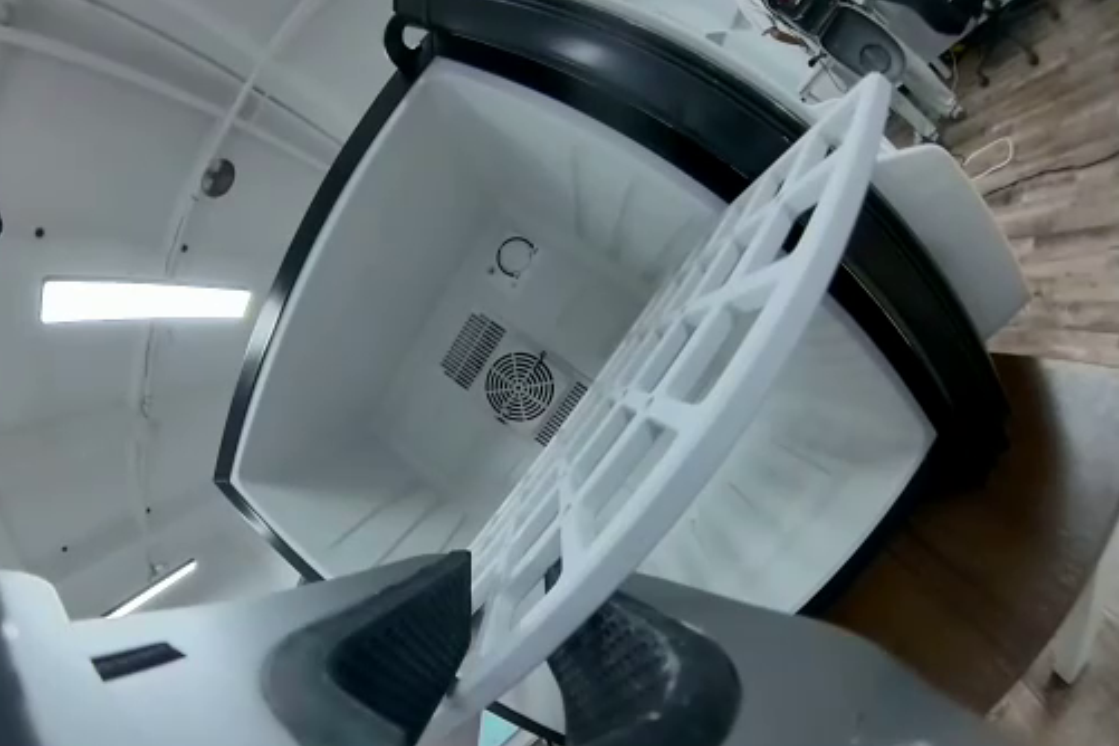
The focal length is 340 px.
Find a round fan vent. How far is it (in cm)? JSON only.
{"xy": [523, 383], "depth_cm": 38.5}
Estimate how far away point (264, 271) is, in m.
2.324
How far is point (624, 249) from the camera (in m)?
0.277
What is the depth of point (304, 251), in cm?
19.6
